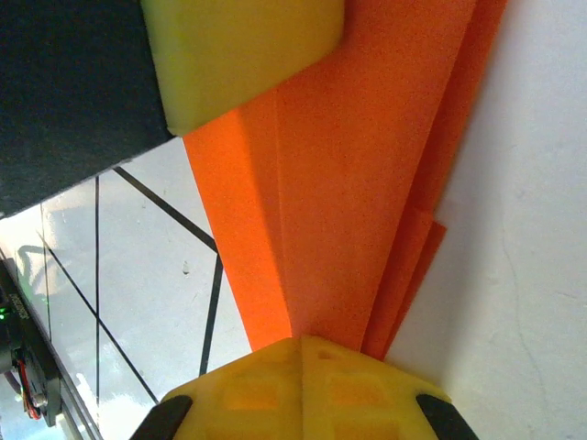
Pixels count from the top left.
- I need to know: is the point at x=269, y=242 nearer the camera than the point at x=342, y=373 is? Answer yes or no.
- No.
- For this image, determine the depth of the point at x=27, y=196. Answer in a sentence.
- Its depth is about 6 cm.
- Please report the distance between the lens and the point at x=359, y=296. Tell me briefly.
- Roughly 8 cm from the viewpoint.
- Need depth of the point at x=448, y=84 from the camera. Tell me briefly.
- Estimated at 6 cm.
